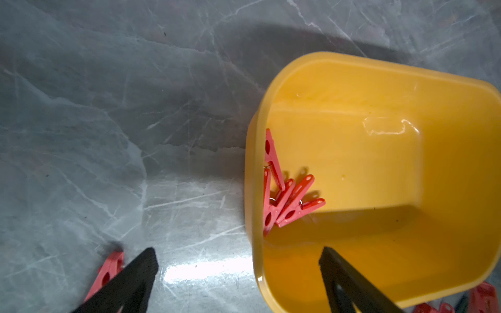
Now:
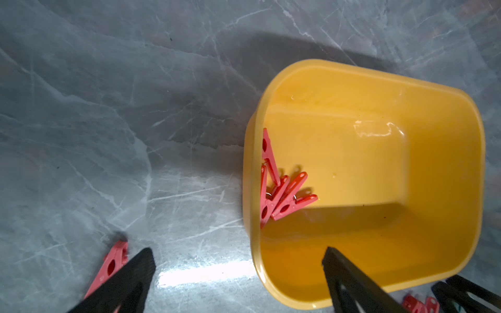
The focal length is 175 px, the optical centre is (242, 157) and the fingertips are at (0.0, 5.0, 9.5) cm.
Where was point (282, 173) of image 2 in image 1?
[287, 176]
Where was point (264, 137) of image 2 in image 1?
[268, 138]
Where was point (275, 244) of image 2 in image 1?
[280, 251]
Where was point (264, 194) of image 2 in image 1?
[268, 199]
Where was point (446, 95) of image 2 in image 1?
[467, 88]
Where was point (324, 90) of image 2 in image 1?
[333, 86]
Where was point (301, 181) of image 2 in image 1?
[308, 185]
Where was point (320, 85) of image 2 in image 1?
[328, 81]
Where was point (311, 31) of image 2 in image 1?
[318, 20]
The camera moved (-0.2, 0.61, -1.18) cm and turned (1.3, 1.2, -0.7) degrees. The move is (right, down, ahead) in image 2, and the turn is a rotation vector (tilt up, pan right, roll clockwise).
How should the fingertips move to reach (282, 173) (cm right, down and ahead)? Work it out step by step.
In image 1: (287, 176)
Lens distortion: small
Corrected for the turn = (287, 176) rotated by (-1.3, -1.2, 0.7) degrees = (283, 180)
Parallax in y = 180 - 173 = 7 px, too small to triangulate
Estimated depth ≈ 18.3 cm
Right of the camera = (x - centre x) · depth / focal length = (282 - 242) · 18.3 / 175 = 4.2 cm
Down from the camera = (y - centre y) · depth / focal length = (173 - 157) · 18.3 / 175 = 1.7 cm
Offset = (right, down, depth) - fingertips = (4.2, 1.7, 18.3) - (0.0, 5.0, 9.5) = (4.2, -3.3, 8.8) cm
Between the fingers? no
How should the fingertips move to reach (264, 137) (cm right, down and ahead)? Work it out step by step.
In image 1: (268, 138)
Lens distortion: small
Corrected for the turn = (268, 138) rotated by (-1.3, -1.2, 0.7) degrees = (264, 142)
Parallax in y = 142 - 137 = 5 px, too small to triangulate
Estimated depth ≈ 16.5 cm
Right of the camera = (x - centre x) · depth / focal length = (264 - 242) · 16.5 / 175 = 2.1 cm
Down from the camera = (y - centre y) · depth / focal length = (137 - 157) · 16.5 / 175 = -1.9 cm
Offset = (right, down, depth) - fingertips = (2.1, -1.9, 16.5) - (0.0, 5.0, 9.5) = (2.1, -6.9, 7.0) cm
Between the fingers? no
